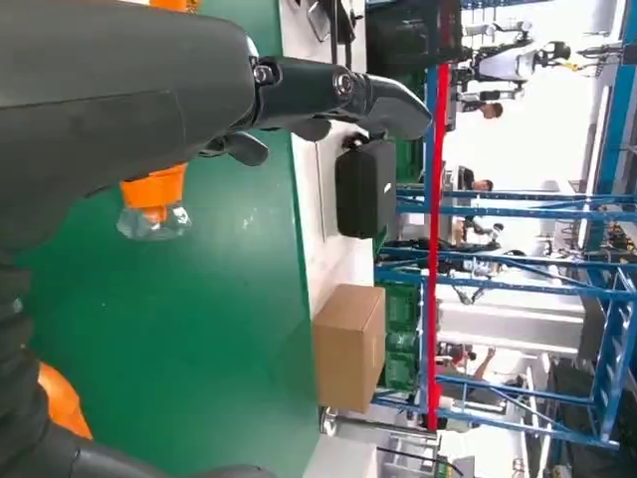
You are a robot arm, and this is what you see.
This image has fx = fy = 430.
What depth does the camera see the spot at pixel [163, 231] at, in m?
0.37 meters.
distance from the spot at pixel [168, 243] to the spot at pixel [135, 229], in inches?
4 inches.
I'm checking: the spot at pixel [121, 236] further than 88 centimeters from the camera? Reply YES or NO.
NO.
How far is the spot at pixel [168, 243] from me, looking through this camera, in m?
0.47 meters.
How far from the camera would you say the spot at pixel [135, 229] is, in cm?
37 centimeters.
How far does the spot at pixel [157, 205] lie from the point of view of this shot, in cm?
35 centimeters.
